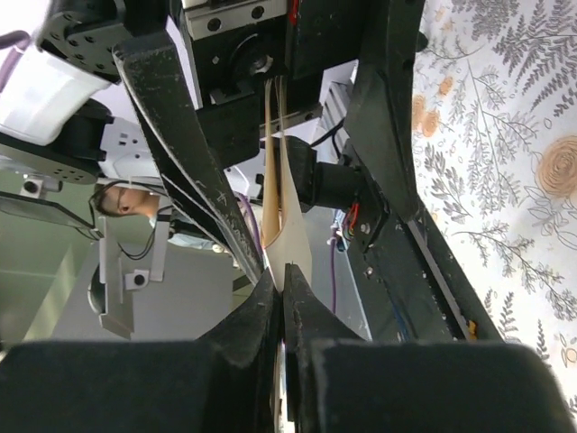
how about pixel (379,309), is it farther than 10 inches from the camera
yes
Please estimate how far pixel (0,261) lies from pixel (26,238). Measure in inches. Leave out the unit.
13.6
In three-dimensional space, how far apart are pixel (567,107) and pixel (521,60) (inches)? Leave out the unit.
2.6
